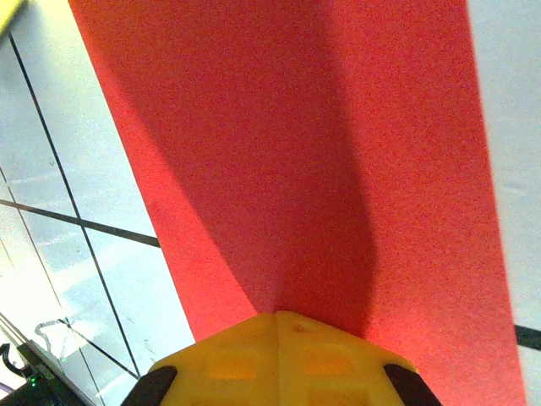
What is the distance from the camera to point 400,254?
0.208 feet

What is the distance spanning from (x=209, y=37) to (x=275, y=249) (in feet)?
0.168

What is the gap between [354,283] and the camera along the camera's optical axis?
2.86 inches

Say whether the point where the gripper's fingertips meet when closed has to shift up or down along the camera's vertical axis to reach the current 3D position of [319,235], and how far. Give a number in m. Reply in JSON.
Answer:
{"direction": "up", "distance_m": 0.028}

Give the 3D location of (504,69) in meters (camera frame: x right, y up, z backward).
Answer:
(0.031, 0.018, -0.044)

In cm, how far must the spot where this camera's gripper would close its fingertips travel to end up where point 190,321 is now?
4.7

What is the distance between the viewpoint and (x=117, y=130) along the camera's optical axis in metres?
0.108

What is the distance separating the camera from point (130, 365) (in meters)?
0.195

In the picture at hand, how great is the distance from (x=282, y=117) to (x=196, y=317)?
0.278ft

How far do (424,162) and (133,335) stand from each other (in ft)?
0.551

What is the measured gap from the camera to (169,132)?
92 mm

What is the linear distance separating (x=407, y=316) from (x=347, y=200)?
2.7 centimetres

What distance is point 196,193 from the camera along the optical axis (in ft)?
0.311

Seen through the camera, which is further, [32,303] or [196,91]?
[32,303]

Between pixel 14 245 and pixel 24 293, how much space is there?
0.078 meters

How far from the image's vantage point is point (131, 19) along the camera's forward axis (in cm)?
8.5

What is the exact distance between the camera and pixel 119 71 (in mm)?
96

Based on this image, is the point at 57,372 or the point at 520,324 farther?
the point at 57,372

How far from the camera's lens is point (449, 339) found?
0.064 m

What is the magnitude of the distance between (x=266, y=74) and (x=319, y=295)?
0.051 meters

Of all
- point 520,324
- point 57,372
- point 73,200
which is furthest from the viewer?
point 57,372

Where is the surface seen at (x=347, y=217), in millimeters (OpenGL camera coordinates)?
(16, -2, -68)

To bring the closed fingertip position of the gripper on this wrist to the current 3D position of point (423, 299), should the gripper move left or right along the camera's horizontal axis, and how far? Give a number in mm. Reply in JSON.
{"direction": "right", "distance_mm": 27}

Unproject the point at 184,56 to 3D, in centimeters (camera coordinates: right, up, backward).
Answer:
(-2.0, 3.6, -7.9)

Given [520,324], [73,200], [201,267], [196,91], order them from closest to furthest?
1. [520,324]
2. [196,91]
3. [201,267]
4. [73,200]

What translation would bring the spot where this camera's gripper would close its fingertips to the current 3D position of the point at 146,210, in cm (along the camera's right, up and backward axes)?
(-4.5, 3.3, -2.2)

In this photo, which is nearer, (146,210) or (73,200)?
(146,210)
